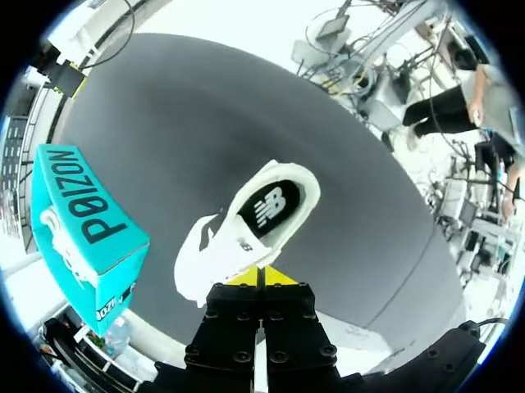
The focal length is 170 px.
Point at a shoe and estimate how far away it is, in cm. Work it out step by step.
Location: (238, 237)
Endpoints: (227, 210), (272, 264)
Size in pixels = sqrt((272 - 227)^2 + (264 - 210)^2) = 70 px
Real size ≈ 8.5 cm
Depth = focal length * real size / size in pixels = 170 * 8.5 / 70 = 20.6 cm
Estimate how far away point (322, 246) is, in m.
0.298
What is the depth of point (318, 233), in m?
0.295
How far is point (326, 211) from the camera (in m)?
0.290
